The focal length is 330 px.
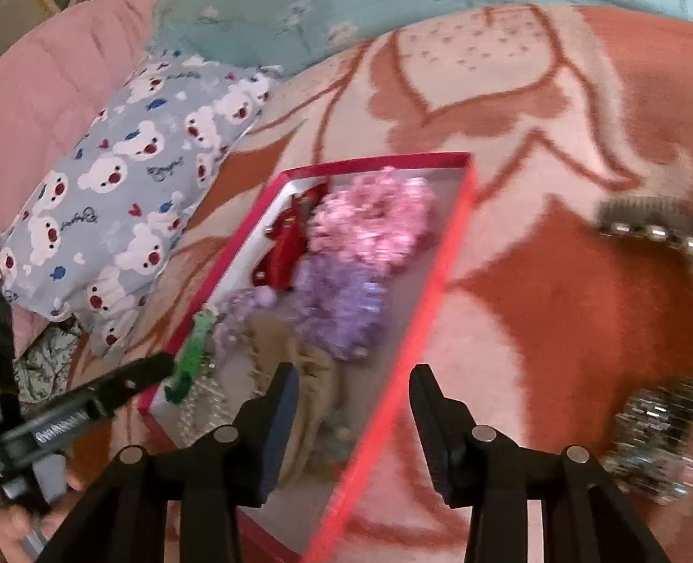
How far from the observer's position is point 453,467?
70mm

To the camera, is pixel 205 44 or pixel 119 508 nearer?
pixel 119 508

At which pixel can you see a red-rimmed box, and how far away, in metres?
[443, 273], 0.195 metres

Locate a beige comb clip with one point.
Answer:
(314, 391)

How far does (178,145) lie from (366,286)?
0.393 meters

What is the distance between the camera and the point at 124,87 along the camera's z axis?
1.302 feet

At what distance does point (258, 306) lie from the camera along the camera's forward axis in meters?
0.249

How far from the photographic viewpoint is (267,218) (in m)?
0.340

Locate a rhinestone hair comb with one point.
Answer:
[676, 235]

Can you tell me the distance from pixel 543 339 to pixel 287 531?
0.183m

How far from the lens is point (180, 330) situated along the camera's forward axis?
0.279m

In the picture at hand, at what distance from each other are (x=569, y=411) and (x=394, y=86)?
1.253 feet

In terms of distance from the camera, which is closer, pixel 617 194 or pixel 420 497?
pixel 420 497

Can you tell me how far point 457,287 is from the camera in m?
0.200

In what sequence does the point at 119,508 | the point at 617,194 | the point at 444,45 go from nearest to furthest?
the point at 119,508
the point at 617,194
the point at 444,45

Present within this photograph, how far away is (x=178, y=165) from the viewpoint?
41.3 centimetres

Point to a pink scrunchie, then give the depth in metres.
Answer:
[376, 219], 0.216 metres

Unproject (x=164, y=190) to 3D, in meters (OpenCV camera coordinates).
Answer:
(-0.255, -0.127, 0.401)

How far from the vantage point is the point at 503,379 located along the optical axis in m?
0.157

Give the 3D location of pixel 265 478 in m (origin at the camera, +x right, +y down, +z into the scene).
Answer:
(-0.020, 0.049, 0.070)

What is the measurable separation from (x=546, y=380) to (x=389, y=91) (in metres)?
0.356
